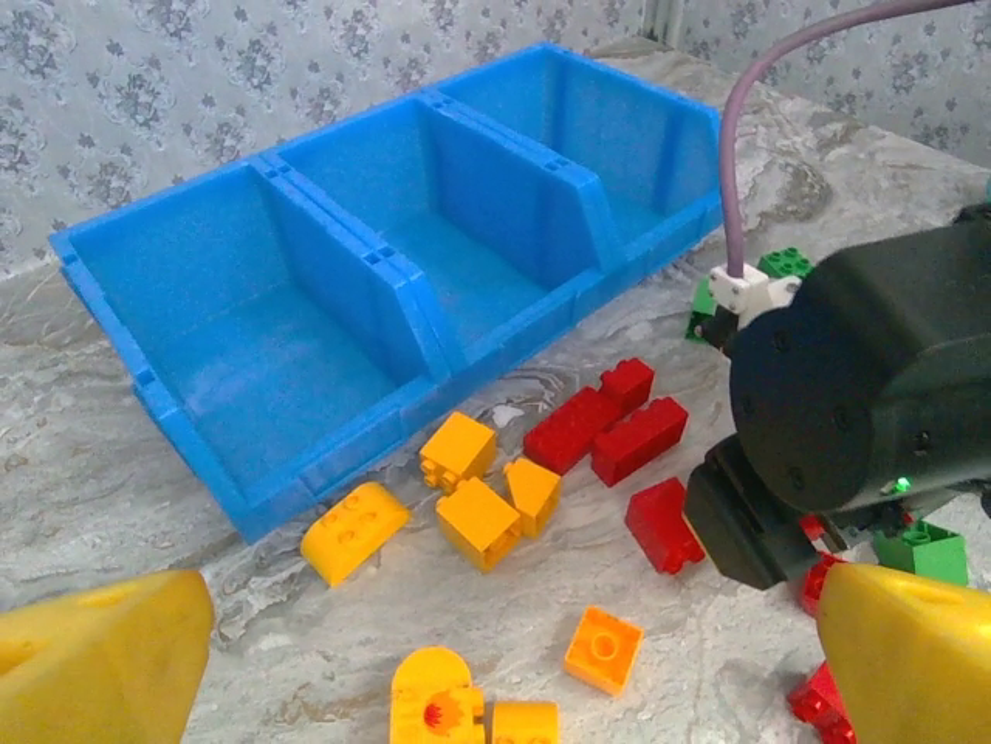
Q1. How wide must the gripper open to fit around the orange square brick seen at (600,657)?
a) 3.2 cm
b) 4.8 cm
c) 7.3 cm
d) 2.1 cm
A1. a) 3.2 cm

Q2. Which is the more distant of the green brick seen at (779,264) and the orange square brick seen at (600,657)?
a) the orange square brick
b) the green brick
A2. b) the green brick

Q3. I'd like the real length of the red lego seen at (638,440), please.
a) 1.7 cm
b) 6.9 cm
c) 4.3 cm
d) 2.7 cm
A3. b) 6.9 cm

